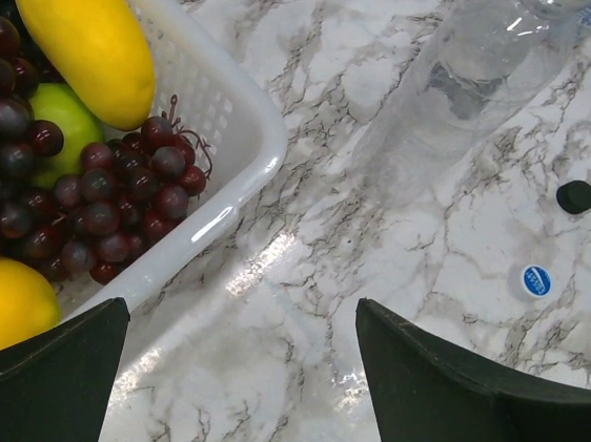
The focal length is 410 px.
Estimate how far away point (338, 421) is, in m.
0.295
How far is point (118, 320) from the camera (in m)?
0.144
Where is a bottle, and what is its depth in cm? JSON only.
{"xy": [496, 51], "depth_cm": 19.2}
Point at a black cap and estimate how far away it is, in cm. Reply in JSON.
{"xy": [573, 196], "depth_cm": 36.8}
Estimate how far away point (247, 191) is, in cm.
21.8
